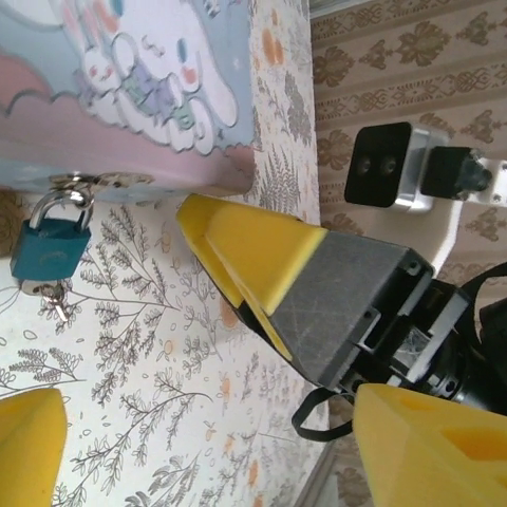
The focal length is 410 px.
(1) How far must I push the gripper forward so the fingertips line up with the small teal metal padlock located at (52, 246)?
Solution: 6.6 centimetres
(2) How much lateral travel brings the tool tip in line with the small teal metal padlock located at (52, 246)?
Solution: Left: 5.7 centimetres
